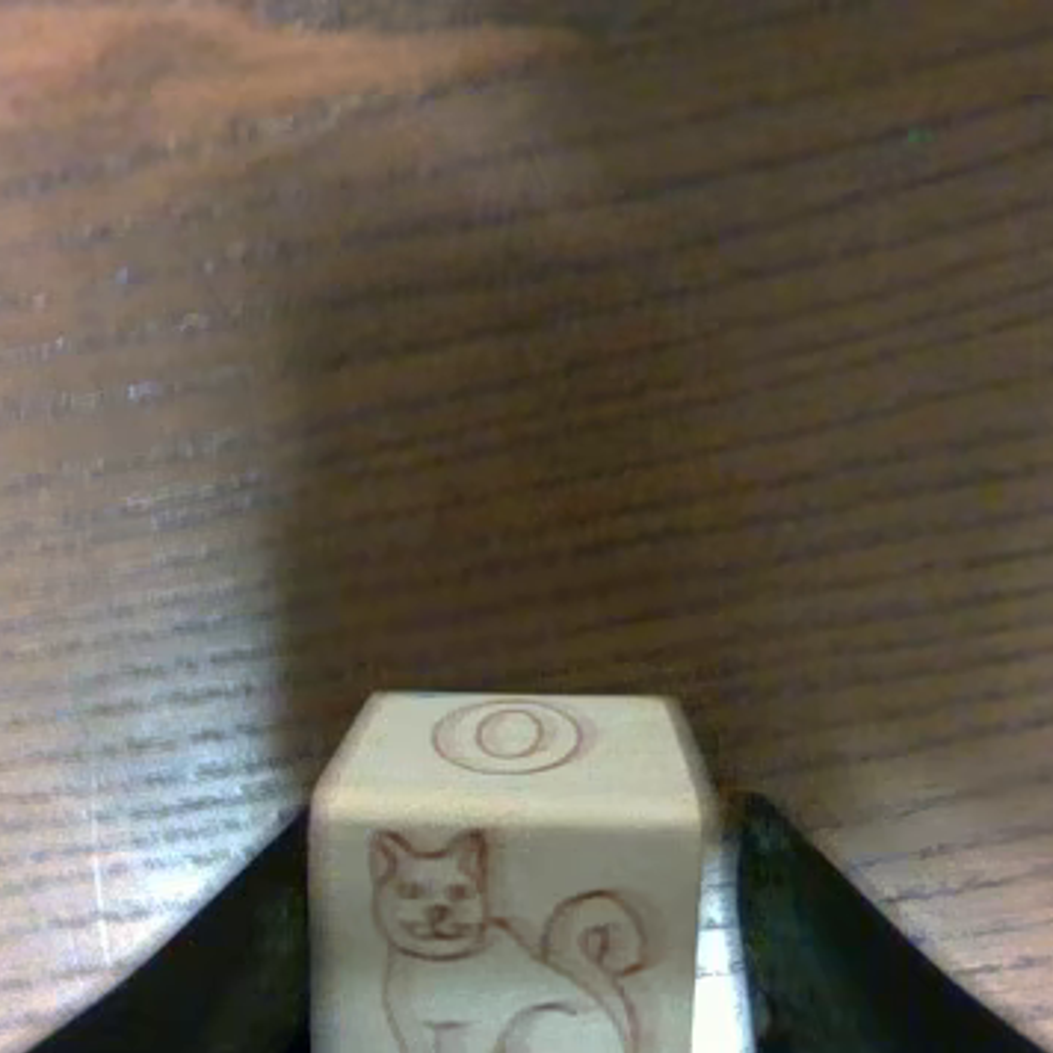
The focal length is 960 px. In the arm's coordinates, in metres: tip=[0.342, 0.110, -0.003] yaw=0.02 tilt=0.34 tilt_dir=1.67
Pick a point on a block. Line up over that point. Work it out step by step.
Block: at (513, 808)
Going straight down, the gripper lands at: (518, 880)
Gap right in the image ≈ 0.000 m
Gap up in the image ≈ 0.015 m
Image right, in the arm's axes = (cos(yaw), sin(yaw)) = (cos(0.02), sin(0.02)) = (1.000, 0.020)
Image up, in the arm's axes = (-sin(yaw), cos(yaw)) = (-0.020, 1.000)
Move = gap right × image right + gap up × image up = 0.000 × (1.000, 0.020) + 0.015 × (-0.020, 1.000) = (0.000, 0.015) m
New position = tip + move = (0.342, 0.110) + (0.000, 0.015) = (0.342, 0.125) m
Distance to move = √(0.000² + 0.015²) = 0.015 m
Already lined up (within 0.02 m)? 0.015 < 0.02, so yes
